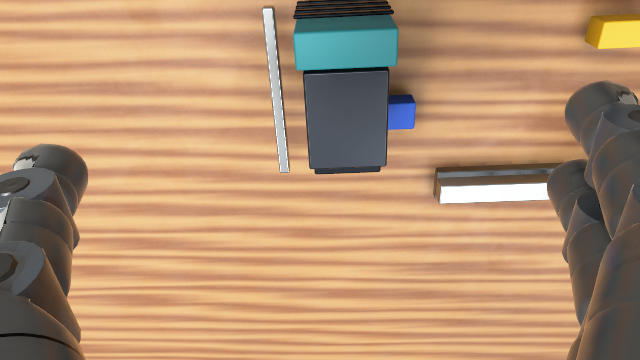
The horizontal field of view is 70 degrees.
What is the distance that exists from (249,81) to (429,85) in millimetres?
179

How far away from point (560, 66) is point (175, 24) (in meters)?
0.369

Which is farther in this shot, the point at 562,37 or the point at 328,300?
the point at 328,300

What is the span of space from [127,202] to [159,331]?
22.2 centimetres

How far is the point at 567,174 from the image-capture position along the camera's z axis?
0.125 meters

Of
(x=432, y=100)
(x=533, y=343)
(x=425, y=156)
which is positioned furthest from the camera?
(x=533, y=343)

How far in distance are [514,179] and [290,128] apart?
0.797 feet

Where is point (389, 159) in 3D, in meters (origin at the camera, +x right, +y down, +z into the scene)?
(0.076, -0.022, 0.495)

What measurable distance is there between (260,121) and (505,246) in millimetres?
334

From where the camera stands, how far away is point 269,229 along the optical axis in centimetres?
54.7

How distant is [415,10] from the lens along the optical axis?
0.413 meters

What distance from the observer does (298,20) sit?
1.082ft

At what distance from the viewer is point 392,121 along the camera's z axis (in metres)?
0.445

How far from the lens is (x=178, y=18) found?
41.9 centimetres

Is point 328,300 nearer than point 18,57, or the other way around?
point 18,57

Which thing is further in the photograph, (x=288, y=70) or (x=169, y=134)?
(x=169, y=134)

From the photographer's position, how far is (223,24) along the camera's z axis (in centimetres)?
42.1

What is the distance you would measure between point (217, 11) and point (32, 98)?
216 mm

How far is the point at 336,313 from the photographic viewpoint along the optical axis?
62.2 cm

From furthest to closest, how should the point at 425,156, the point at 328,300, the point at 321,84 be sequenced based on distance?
1. the point at 328,300
2. the point at 425,156
3. the point at 321,84

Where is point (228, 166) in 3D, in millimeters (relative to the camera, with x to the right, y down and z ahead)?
(-101, -15, 501)

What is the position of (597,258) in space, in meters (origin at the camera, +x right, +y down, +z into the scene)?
(0.058, 0.016, 0.095)

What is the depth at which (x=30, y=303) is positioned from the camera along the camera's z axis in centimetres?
7.3
